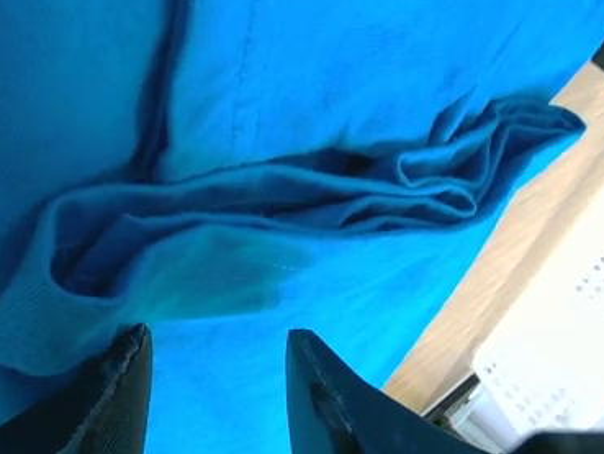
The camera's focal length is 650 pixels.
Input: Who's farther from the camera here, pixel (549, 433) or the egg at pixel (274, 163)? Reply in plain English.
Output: I can't tell, because I don't see any egg.
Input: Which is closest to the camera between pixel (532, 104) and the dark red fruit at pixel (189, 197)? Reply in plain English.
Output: This image doesn't seem to have a dark red fruit in it.
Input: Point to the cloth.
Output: (365, 13)
